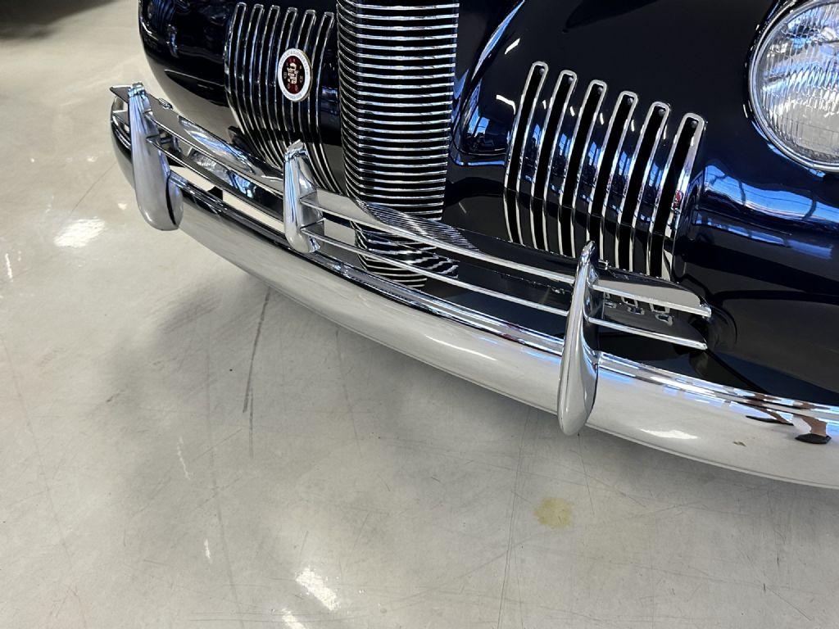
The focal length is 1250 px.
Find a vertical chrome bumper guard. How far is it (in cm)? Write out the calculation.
Location: (151, 167)
Opposite edges: (133, 84), (167, 231)
Size in pixels = sqrt((167 - 133)**2 + (231 - 84)**2) = 151 px
Physical size ~ 27.1 cm
Distance = focal length * physical size / size in pixels = 1250 * 27.1 / 151 = 224.3 cm
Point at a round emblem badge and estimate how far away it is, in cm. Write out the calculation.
Location: (295, 74)
Opposite edges: (293, 47), (296, 101)
Size in pixels = sqrt((296 - 293)**2 + (101 - 47)**2) = 54 px
Physical size ~ 10.0 cm
Distance = focal length * physical size / size in pixels = 1250 * 10.0 / 54 = 231.5 cm
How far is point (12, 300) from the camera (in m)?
2.76
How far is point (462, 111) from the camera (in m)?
2.08
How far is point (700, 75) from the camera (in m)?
1.85
